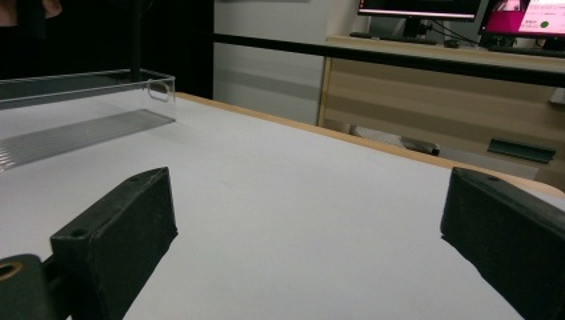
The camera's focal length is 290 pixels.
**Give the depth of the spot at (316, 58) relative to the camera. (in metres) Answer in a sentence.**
The spot at (316, 58) sits about 1.492 m away.

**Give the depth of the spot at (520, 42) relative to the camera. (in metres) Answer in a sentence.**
The spot at (520, 42) sits about 1.502 m away.

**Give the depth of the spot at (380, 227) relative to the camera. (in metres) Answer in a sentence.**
The spot at (380, 227) sits about 0.273 m away.

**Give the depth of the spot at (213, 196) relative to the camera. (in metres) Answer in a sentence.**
The spot at (213, 196) sits about 0.299 m away.

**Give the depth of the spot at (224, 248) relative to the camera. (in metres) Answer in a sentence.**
The spot at (224, 248) sits about 0.233 m away.

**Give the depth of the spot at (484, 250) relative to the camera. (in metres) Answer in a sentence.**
The spot at (484, 250) sits about 0.083 m away.

